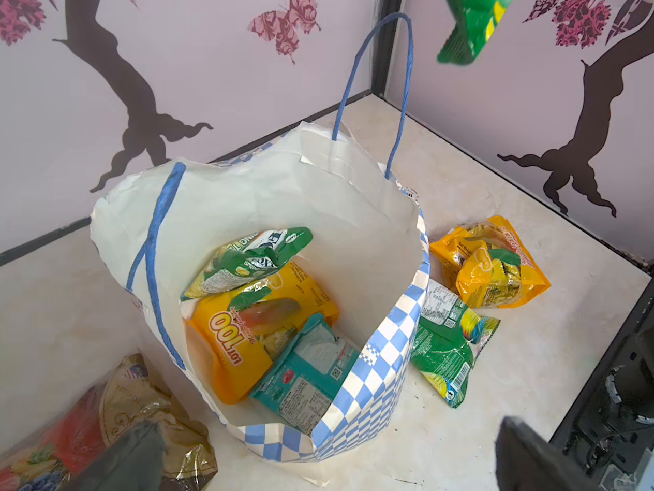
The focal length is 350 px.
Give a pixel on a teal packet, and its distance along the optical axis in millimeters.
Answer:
(306, 372), 452 millimeters

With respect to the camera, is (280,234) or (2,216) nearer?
(280,234)

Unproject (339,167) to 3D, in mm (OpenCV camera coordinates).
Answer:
(13, -81, 384)

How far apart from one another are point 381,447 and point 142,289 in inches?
13.44

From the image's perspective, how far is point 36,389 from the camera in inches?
17.72

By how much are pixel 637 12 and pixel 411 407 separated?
66.0 centimetres

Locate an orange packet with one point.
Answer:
(247, 334)

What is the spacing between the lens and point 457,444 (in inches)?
17.62

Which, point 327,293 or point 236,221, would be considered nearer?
point 236,221

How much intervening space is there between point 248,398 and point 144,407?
0.389 feet

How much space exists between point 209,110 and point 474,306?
0.606m

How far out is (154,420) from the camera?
391 millimetres

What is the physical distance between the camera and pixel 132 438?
3.29 inches

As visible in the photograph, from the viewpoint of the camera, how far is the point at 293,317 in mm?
477

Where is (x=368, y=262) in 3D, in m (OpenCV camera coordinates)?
(0.050, 0.020, 0.430)

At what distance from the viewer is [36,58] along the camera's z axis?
47.8 centimetres

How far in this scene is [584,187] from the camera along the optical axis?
28.16 inches

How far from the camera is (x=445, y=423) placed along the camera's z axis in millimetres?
461

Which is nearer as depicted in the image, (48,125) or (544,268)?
(48,125)

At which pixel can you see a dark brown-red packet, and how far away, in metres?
(80, 447), 0.352 metres
